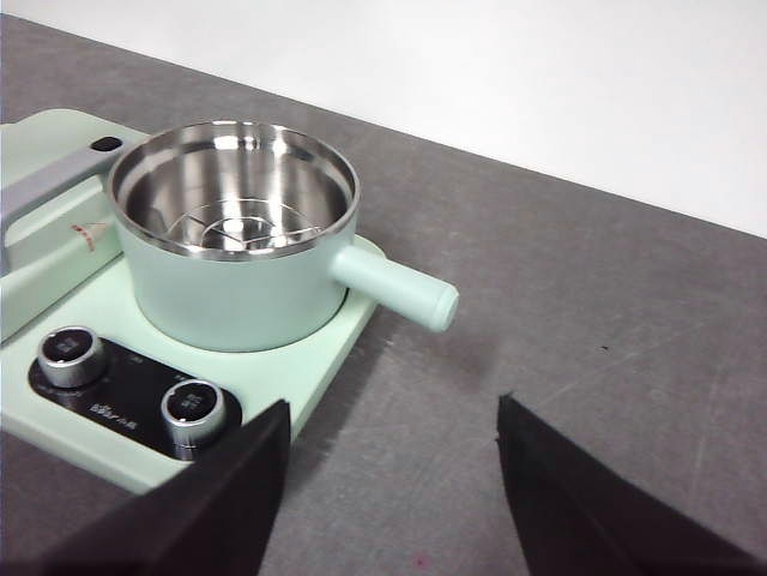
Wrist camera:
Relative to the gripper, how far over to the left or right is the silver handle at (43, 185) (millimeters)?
left: 223 millimeters
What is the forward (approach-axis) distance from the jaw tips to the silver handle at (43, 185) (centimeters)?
about 24.2 centimeters
